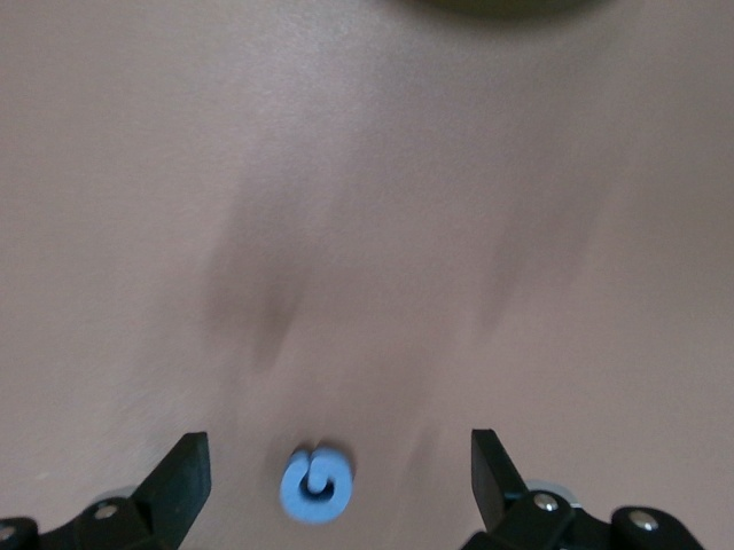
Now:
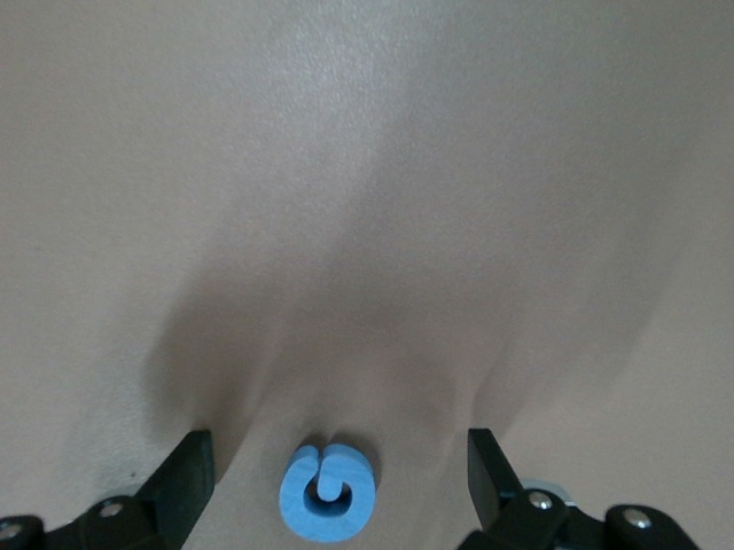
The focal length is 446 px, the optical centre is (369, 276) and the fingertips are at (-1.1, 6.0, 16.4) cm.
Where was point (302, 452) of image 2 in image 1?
[296, 455]
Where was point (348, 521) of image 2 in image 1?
[332, 506]
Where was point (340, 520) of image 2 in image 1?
[326, 506]
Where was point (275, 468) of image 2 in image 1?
[276, 469]
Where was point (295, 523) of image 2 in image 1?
[293, 509]
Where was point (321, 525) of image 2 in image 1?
[312, 510]
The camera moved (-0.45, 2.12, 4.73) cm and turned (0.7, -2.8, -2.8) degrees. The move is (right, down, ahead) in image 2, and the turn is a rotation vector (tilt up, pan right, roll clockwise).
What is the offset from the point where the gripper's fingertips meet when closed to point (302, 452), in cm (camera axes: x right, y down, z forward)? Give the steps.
In image 1: (296, 455)
Lens distortion: small
With the camera's turn undone = (296, 455) rotated by (-0.7, 2.8, 2.8) degrees = (309, 457)
Parallax in x = 309 - 302 = 7 px, too small to triangulate
Estimated depth ~ 14.6 cm
Right of the camera = (x - centre x) * depth / focal length = (302 - 369) * 14.6 / 446 = -2.2 cm
Down from the camera = (y - centre y) * depth / focal length = (452 - 276) * 14.6 / 446 = 5.8 cm
From the fingertips = (right, down, depth) - fingertips = (-2.2, 5.8, 14.6) - (-1.1, 6.0, 16.4) = (-1.1, -0.2, -1.8) cm
Between the fingers? yes
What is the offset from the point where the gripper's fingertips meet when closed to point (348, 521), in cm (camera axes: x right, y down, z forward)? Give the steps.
In image 1: (332, 506)
Lens distortion: small, but the point shifts too little to triangulate reliably
Estimated depth ~ 14.6 cm
Right of the camera = (x - centre x) * depth / focal length = (348 - 369) * 14.6 / 446 = -0.7 cm
Down from the camera = (y - centre y) * depth / focal length = (521 - 276) * 14.6 / 446 = 8.0 cm
From the fingertips = (right, down, depth) - fingertips = (-0.7, 8.0, 14.6) - (-1.1, 6.0, 16.4) = (0.4, 2.0, -1.8) cm
Between the fingers? no
